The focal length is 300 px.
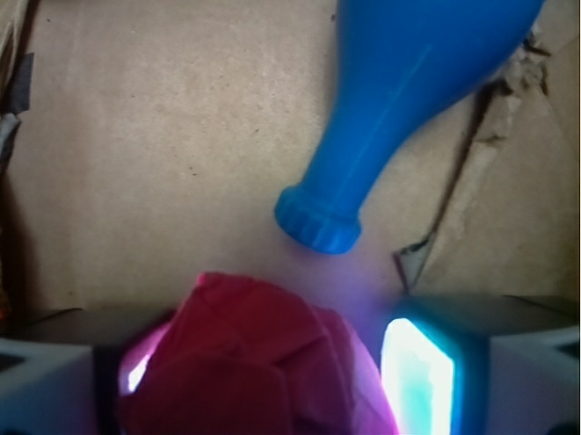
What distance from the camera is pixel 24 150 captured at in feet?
0.277

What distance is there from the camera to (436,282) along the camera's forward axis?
78 millimetres

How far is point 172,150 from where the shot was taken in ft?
0.273

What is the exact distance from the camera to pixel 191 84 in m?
0.082

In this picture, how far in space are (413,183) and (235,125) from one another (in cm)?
5.1

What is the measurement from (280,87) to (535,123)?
69 millimetres

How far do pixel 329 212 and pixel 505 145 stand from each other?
2.01 inches

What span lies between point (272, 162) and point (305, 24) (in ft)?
0.128

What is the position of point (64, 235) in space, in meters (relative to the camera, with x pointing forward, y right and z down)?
(0.086, -0.063, 0.004)

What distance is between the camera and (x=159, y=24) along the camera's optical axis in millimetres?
81

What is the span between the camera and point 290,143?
0.082m

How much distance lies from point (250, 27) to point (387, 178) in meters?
0.056

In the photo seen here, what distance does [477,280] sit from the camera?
7.7cm

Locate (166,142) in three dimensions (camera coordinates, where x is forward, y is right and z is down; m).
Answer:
(0.083, -0.031, -0.022)

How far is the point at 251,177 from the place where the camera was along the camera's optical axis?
8.3 cm

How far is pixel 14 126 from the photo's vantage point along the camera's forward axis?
8.3 cm

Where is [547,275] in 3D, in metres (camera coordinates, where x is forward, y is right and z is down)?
(0.075, 0.074, 0.015)
